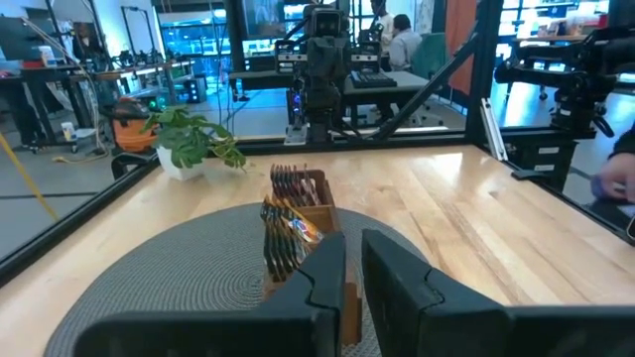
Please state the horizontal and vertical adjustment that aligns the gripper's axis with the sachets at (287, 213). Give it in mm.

left: 45 millimetres and down: 87 millimetres

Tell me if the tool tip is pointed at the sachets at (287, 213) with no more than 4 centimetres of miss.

no

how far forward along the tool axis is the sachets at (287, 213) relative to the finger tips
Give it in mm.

about 203 millimetres

